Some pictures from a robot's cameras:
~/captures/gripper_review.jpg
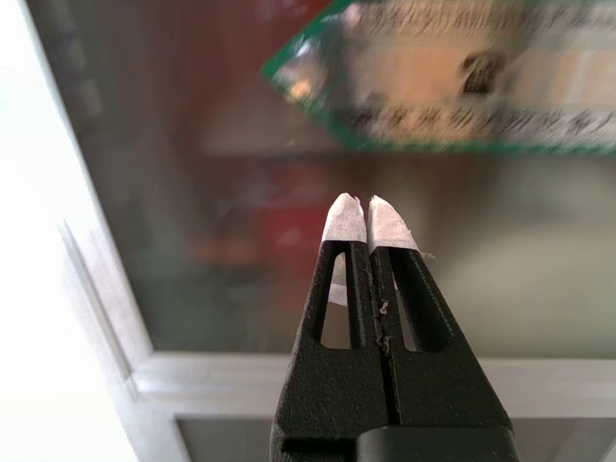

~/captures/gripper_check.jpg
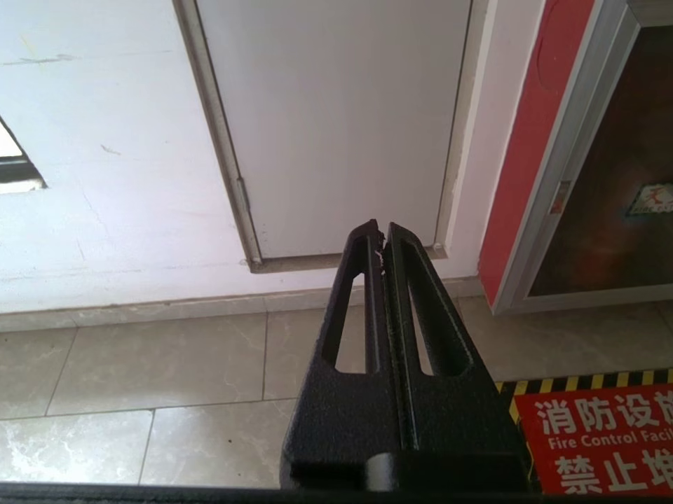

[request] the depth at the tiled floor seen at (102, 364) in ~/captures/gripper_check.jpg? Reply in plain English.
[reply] Roughly 1388 mm from the viewpoint.
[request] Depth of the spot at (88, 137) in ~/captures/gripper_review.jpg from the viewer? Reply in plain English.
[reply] I'd estimate 339 mm.
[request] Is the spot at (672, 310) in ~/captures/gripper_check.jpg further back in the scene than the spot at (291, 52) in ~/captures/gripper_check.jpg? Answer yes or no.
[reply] Yes.
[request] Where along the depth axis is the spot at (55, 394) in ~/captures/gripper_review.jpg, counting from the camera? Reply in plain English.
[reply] 883 mm, roughly.
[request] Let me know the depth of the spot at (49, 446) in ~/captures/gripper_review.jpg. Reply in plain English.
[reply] The camera is 1003 mm from the spot at (49, 446) in ~/captures/gripper_review.jpg.
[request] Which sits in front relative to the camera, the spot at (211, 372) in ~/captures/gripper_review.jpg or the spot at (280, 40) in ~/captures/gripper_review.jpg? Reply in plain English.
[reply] Should be the spot at (280, 40) in ~/captures/gripper_review.jpg.
